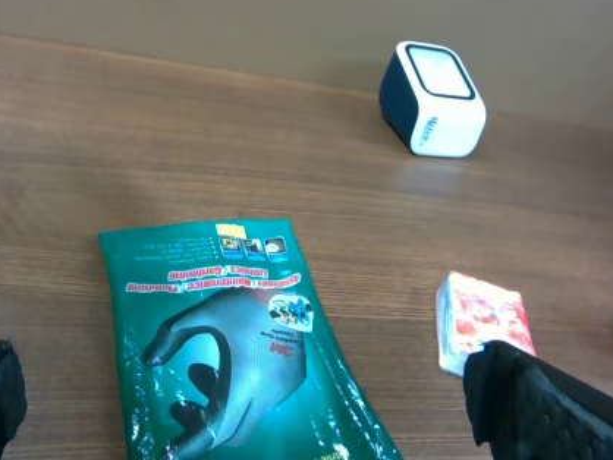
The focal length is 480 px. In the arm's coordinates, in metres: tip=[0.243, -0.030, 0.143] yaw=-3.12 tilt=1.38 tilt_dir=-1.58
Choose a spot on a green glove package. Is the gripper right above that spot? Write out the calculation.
Green glove package: at (239, 388)
Going straight down, the gripper lands: below the picture
Gap right in the picture ≈ 0.023 m
Gap up in the picture ≈ 0.081 m
Picture right, in the arm's axes = (cos(yaw), sin(yaw)) = (cos(-3.12), sin(-3.12)) = (-1.000, -0.022)
Picture up, in the arm's axes = (-sin(yaw), cos(yaw)) = (0.022, -1.000)
Move = gap right × picture right + gap up × picture up = 0.023 × (-1.000, -0.022) + 0.081 × (0.022, -1.000) = (-0.021, -0.082) m
Target = tip + move = (0.243, -0.030) + (-0.021, -0.082) = (0.222, -0.112) m
Distance to move = √((-0.021)² + (-0.082)²) = 0.085 m
Lined up (within 0.02 m)? 0.085 ≥ 0.02, so no
